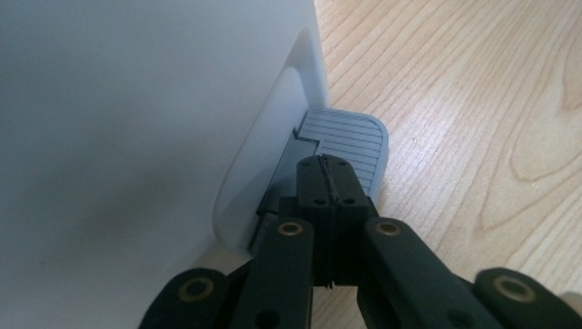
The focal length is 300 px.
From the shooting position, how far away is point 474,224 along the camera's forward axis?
0.400 feet

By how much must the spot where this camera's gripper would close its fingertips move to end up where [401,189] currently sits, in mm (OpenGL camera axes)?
(40, -4, -21)

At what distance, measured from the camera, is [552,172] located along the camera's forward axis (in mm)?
123

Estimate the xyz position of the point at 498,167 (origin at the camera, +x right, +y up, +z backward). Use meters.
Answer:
(0.091, -0.001, -0.129)

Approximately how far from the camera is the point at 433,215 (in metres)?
0.127

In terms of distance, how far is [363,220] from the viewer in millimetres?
76

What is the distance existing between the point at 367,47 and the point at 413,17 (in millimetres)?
35

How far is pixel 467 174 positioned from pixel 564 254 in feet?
0.141

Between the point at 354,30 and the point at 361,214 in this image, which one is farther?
the point at 354,30

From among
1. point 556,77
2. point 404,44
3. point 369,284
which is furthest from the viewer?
point 404,44

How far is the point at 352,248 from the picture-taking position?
78 mm

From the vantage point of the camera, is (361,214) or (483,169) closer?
(361,214)

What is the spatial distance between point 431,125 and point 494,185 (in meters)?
0.038

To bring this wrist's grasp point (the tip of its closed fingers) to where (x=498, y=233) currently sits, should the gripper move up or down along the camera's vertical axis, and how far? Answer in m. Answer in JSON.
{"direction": "down", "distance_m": 0.020}

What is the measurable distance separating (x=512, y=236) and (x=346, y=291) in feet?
0.227

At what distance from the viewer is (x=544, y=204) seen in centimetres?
11.9

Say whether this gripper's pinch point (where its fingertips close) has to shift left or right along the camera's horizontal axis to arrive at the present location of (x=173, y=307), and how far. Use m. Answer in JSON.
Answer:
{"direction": "left", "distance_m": 0.030}

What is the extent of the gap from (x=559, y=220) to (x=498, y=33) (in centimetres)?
10.3

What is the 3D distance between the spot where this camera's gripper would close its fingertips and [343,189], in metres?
0.033

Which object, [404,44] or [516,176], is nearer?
[516,176]

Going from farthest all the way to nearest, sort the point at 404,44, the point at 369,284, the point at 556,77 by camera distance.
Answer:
the point at 404,44 > the point at 556,77 > the point at 369,284

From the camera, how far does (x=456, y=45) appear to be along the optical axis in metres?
0.162

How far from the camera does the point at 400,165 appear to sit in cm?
13.9

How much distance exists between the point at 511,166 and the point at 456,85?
49 millimetres

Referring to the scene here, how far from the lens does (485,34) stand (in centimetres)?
16.1

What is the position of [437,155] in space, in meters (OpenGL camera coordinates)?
(0.068, 0.004, -0.138)

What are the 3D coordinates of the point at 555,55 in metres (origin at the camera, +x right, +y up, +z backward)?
(0.131, 0.054, -0.146)
